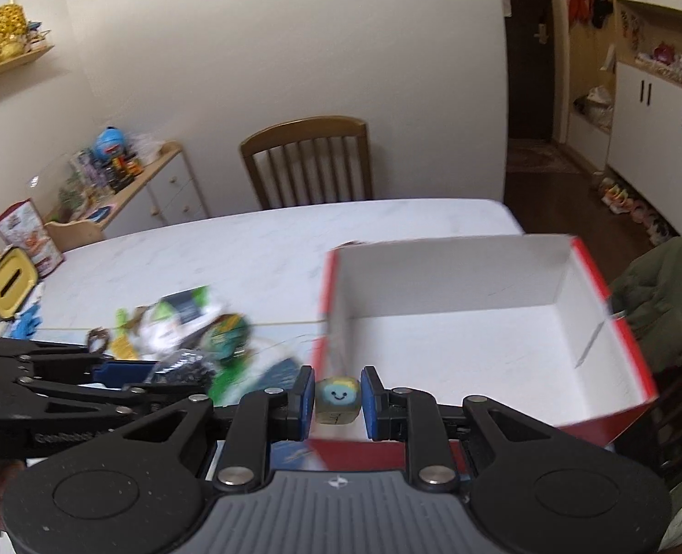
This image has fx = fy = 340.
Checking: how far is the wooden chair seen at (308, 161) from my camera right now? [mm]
1211 millimetres.
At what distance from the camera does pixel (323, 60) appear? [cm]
Pixel (323, 60) sits about 102.5 centimetres away.
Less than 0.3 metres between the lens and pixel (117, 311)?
no
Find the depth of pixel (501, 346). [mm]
Roughly 359 millimetres.
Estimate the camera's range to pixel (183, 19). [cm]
Roughly 88.8 centimetres.
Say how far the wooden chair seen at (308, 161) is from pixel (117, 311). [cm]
~88.3 centimetres
